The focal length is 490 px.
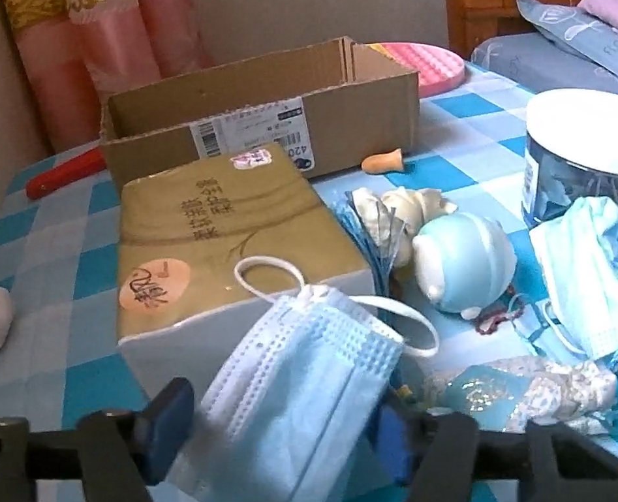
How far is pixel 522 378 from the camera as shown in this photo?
0.164m

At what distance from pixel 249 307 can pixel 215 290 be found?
0.015 meters

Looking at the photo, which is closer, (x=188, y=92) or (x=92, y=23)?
(x=188, y=92)

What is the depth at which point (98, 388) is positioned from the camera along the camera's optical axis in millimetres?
217

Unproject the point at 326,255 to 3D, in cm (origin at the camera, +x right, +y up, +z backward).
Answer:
(0.6, -0.2, -17.9)

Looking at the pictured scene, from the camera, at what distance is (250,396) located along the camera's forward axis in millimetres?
131

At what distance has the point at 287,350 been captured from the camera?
13.4 cm

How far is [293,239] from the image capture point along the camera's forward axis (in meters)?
0.188

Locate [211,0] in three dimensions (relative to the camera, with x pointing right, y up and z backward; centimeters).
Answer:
(-22.7, 60.8, -104.6)

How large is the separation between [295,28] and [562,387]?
117.4cm

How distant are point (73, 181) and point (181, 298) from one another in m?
0.324

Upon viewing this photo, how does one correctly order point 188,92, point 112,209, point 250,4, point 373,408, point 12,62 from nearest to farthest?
point 373,408
point 112,209
point 188,92
point 12,62
point 250,4

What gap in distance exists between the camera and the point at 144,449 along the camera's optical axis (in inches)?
3.68

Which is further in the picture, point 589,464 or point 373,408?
point 373,408

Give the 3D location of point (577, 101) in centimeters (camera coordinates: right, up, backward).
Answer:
(16.3, 9.1, -25.1)

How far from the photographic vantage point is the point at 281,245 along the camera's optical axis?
0.609 feet

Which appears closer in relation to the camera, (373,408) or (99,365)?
(373,408)

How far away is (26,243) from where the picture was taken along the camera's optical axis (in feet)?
1.137

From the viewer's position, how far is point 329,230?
19.1cm

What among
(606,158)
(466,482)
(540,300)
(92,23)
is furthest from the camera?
(92,23)

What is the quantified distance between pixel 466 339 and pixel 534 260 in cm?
7.3

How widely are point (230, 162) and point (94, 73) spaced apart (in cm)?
41.2

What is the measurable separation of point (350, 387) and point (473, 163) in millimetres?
268
